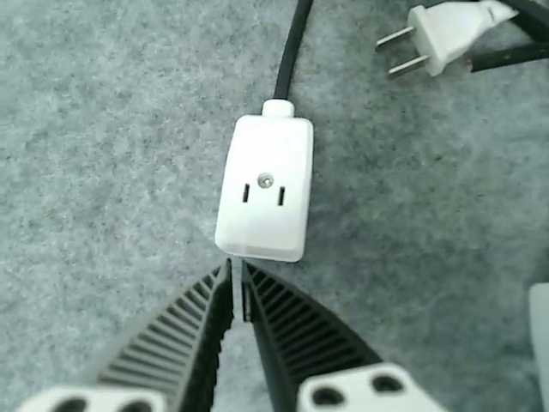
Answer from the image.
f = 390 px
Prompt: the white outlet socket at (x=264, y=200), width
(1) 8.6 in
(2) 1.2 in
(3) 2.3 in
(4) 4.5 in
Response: 2

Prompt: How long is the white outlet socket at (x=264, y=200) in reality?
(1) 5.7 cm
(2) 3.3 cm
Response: 1

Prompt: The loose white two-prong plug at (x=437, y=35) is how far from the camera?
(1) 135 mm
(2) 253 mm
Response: 1

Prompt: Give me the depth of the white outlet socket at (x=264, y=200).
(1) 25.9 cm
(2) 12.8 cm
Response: 2

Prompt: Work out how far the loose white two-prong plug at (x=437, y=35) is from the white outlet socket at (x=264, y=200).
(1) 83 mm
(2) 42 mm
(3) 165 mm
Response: 1

